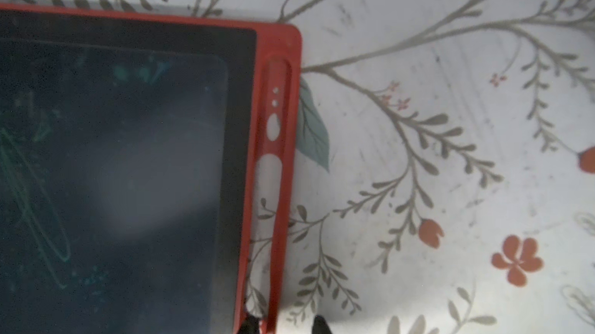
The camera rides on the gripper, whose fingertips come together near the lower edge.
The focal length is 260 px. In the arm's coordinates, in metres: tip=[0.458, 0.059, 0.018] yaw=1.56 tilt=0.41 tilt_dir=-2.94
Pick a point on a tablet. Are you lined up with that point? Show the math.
Tablet: pixel (99, 117)
Going straight down, the gripper lands at: (289, 321)
Gap right in the image ≈ -0.071 m
Gap up in the image ≈ 0.073 m
Image right, in the arm's axes = (cos(yaw), sin(yaw)) = (cos(1.56), sin(1.56)) = (0.011, 1.000)
Image up, in the arm's axes = (-sin(yaw), cos(yaw)) = (-1.000, 0.011)
Move = gap right * image right + gap up * image up = -0.071 * (0.011, 1.000) + 0.073 * (-1.000, 0.011) = (-0.074, -0.070) m
New position = tip + move = (0.458, 0.059) + (-0.074, -0.070) = (0.384, -0.011) m
Distance to move = sqrt((-0.074)^2 + (-0.070)^2) = 0.102 m
Lined up (within 0.02 m)? 0.102 >= 0.02, so no
